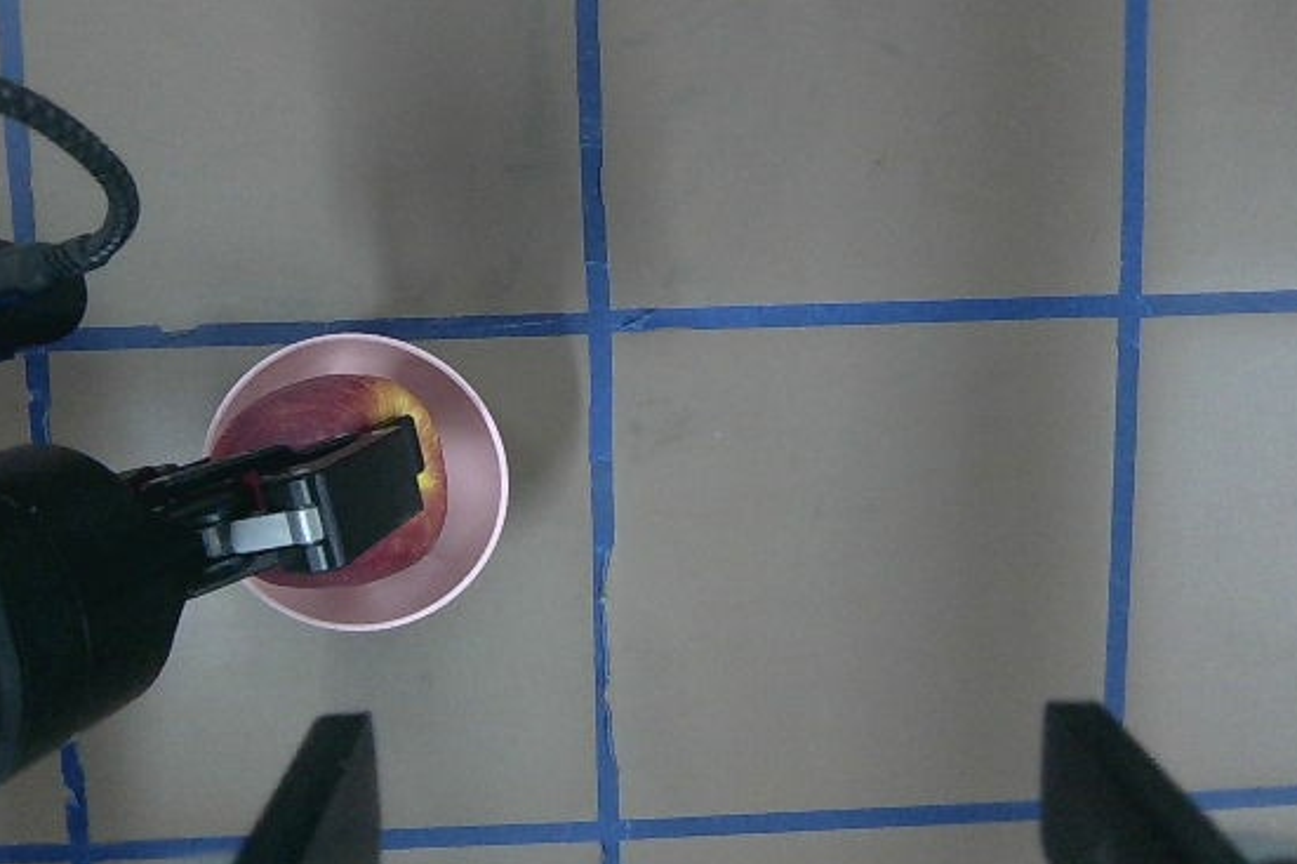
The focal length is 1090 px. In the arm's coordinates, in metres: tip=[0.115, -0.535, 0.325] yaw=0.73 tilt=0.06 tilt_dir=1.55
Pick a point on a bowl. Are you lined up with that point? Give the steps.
Bowl: at (471, 479)
Going straight down, the gripper lands at: (625, 427)
Gap right in the image ≈ -0.064 m
Gap up in the image ≈ -0.015 m
Image right, in the arm's axes = (cos(yaw), sin(yaw)) = (cos(0.73), sin(0.73)) = (0.745, 0.667)
Image up, in the arm's axes = (-sin(yaw), cos(yaw)) = (-0.667, 0.745)
Move = gap right · image right + gap up · image up = -0.064 · (0.745, 0.667) + (-0.015) · (-0.667, 0.745) = (-0.038, -0.054) m
New position = tip + move = (0.115, -0.535) + (-0.038, -0.054) = (0.077, -0.589) m
Distance to move = √((-0.038)² + (-0.054)²) = 0.066 m
Lined up (within 0.02 m)? 0.066 ≥ 0.02, so no
